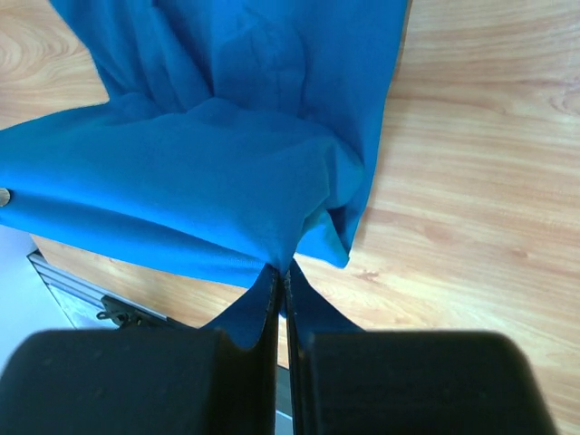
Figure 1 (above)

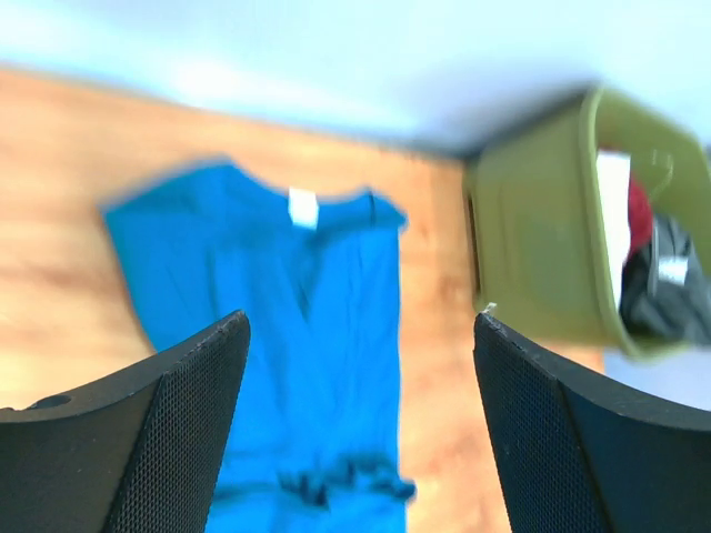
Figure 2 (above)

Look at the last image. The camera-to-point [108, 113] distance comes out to 303 mm.
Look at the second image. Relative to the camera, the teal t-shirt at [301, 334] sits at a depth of 346 mm.
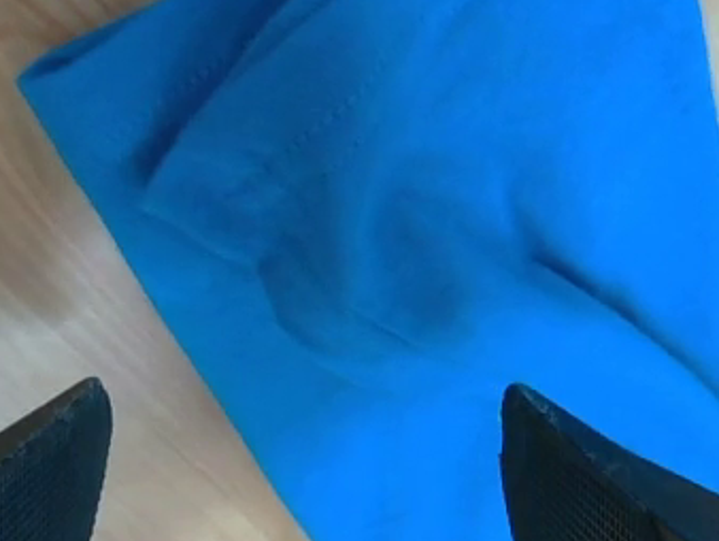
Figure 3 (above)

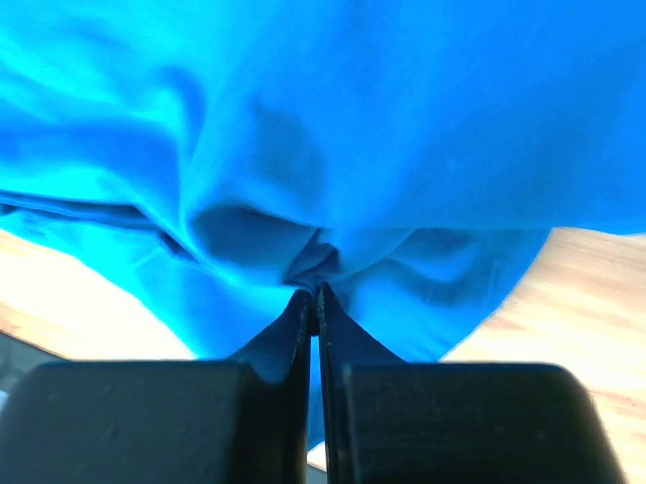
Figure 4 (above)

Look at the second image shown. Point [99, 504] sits 68 mm from the camera.
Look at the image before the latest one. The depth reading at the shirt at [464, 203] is 179 mm.
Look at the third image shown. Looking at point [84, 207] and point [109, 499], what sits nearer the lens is point [84, 207].
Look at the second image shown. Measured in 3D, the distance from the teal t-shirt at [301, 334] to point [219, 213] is 114 mm.
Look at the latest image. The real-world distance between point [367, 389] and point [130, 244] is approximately 177 mm.
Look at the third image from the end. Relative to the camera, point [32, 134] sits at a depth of 275 mm.
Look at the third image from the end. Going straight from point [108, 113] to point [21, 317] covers 148 mm.
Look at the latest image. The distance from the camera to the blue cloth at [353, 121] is 111 mm.
